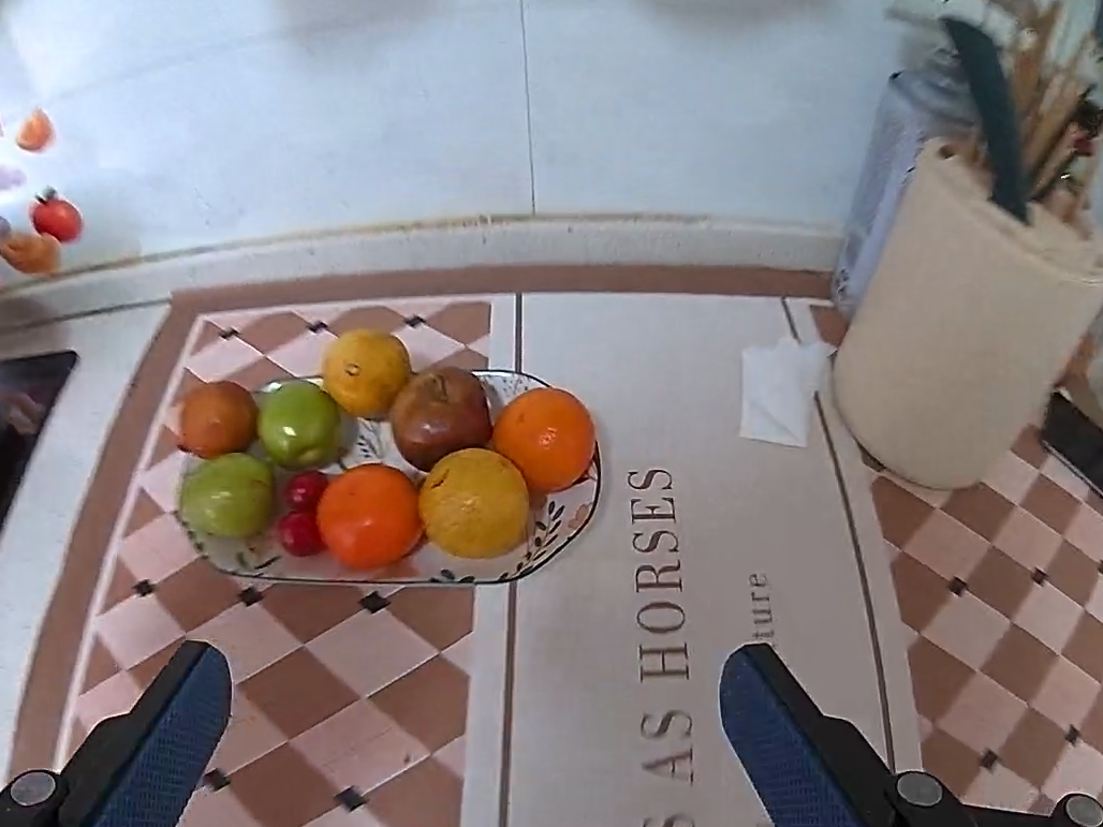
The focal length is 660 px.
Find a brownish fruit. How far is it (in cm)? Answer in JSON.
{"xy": [438, 413], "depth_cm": 39.1}
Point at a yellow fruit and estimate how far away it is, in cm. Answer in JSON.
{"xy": [474, 500], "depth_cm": 34.7}
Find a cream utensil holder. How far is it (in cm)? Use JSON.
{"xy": [974, 311], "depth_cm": 28.5}
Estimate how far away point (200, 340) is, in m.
0.543
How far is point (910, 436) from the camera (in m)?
0.371
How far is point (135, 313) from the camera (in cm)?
58.0
